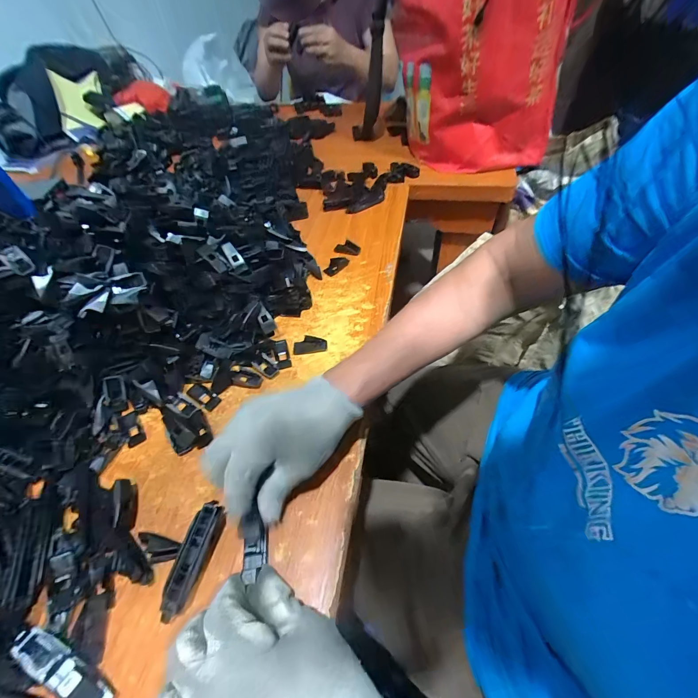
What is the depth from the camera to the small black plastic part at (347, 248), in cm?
52.7
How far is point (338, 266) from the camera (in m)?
0.498
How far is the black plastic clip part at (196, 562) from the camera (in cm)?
27.0
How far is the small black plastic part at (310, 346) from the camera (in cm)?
41.2
